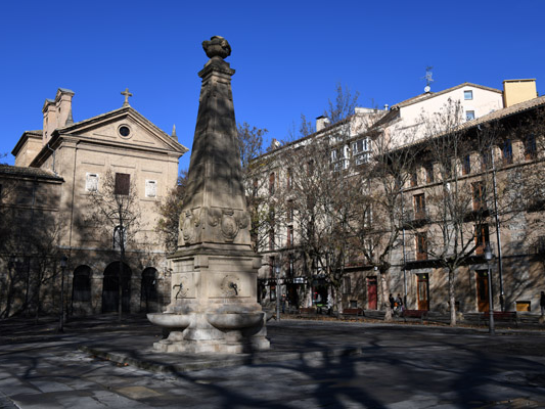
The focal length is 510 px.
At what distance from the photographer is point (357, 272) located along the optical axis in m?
41.4

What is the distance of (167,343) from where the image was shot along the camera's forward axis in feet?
38.0

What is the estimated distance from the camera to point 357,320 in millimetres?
29259

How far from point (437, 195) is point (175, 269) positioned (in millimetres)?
20929

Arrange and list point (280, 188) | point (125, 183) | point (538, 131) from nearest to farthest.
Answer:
point (538, 131)
point (280, 188)
point (125, 183)

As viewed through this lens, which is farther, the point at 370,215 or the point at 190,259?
the point at 370,215

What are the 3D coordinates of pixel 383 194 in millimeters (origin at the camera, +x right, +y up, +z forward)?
(7082, 618, 32522)

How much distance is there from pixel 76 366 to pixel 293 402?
18.4ft

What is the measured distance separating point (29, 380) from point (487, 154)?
2932cm

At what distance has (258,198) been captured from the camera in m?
35.2

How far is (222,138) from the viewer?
12778 millimetres

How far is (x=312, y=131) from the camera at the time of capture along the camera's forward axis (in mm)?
32309

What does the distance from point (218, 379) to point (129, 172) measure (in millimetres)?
36177

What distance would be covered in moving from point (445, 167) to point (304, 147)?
8978 millimetres

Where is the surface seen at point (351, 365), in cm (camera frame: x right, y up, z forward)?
(153, -312, 993)

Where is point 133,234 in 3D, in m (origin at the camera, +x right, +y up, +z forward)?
(-11.12, -2.41, 41.27)

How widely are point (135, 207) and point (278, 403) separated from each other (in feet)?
121

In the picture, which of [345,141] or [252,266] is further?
[345,141]

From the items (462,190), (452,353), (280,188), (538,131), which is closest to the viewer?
(452,353)

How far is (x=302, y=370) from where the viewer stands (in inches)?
366

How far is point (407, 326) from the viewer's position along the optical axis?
24.2 meters

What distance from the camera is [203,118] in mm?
12988

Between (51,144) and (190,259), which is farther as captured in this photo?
(51,144)
